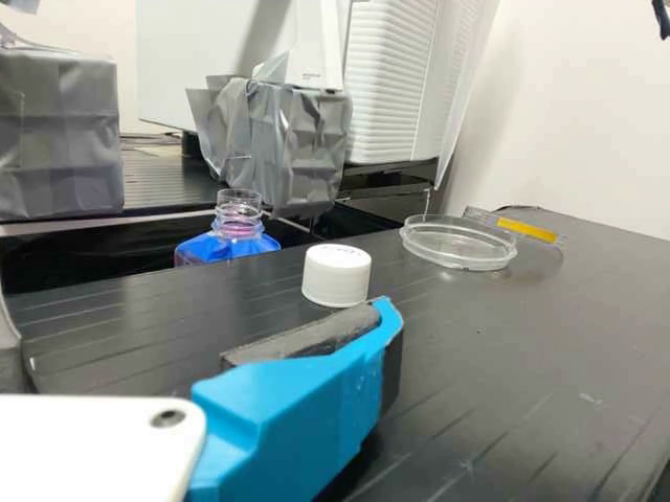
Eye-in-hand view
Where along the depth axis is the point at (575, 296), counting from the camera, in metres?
0.329 metres
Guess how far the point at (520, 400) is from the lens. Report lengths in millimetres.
197 millimetres
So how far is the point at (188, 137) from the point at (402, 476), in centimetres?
63.5 centimetres
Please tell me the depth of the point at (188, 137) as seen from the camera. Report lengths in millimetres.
685 millimetres
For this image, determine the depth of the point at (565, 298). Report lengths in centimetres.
32.2 centimetres
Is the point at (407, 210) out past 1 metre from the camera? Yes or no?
no
